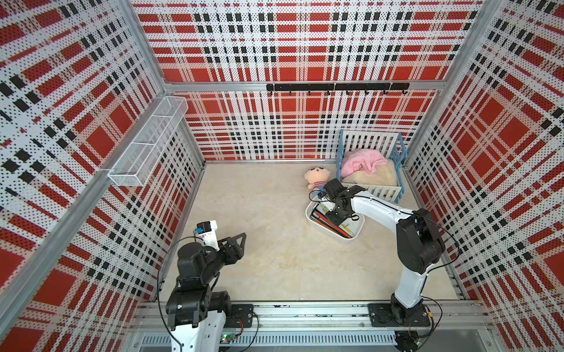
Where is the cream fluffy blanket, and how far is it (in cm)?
(354, 162), 102.1 cm
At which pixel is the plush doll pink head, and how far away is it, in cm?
(318, 174), 106.7 cm
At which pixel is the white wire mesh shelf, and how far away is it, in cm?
(133, 168), 69.5 cm
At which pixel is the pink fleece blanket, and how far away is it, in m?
(354, 159), 1.009 m
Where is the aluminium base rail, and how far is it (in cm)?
(255, 327), 72.3 cm
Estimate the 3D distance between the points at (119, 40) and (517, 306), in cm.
150.4
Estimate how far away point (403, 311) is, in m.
0.646
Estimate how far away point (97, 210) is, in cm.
61.8
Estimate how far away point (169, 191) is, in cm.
98.2
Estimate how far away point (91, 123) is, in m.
0.602
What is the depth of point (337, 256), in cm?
89.0
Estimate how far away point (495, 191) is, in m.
0.718
